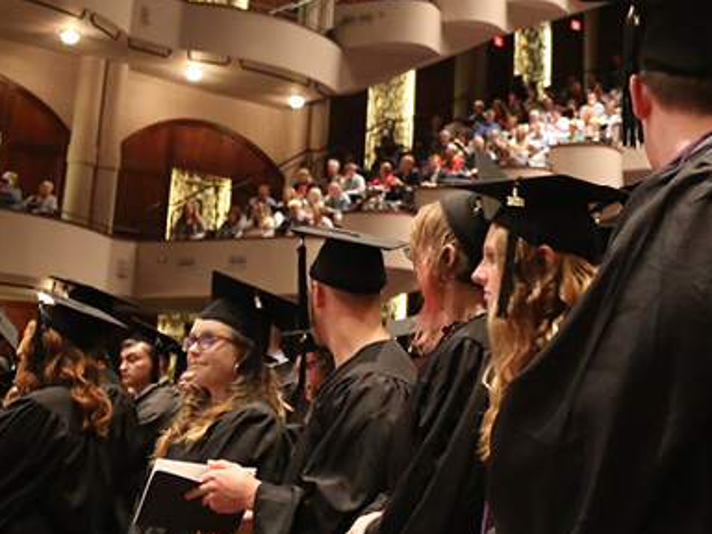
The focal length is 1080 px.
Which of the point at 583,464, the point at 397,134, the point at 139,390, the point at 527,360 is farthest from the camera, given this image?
the point at 397,134

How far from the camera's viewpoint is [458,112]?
72.0ft

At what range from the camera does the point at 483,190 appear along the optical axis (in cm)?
251

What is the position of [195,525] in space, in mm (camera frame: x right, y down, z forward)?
(-463, 752, 3227)

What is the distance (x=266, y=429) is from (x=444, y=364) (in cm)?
113

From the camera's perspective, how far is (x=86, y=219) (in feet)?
55.1

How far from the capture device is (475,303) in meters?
3.08

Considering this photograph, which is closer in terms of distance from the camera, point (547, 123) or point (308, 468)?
point (308, 468)

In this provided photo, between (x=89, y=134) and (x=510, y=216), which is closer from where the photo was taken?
(x=510, y=216)

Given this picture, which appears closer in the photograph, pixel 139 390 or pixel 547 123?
pixel 139 390

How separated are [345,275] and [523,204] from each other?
1.31 metres

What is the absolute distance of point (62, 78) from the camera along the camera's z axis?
58.6ft

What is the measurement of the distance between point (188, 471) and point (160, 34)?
1393 centimetres

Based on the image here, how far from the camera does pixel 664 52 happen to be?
189 centimetres

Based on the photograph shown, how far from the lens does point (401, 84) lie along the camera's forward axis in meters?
21.4

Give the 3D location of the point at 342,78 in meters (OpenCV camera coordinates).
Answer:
(-0.22, -3.10, 17.82)

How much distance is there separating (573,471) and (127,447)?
3.73 meters

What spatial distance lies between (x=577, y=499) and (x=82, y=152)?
16.8 metres

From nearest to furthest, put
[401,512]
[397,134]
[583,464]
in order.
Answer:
1. [583,464]
2. [401,512]
3. [397,134]

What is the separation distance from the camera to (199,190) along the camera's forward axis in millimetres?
19250

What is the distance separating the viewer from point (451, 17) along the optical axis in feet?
57.8

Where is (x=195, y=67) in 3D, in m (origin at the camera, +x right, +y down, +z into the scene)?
(-2.56, -3.21, 17.58)

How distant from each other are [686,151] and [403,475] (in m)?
1.21
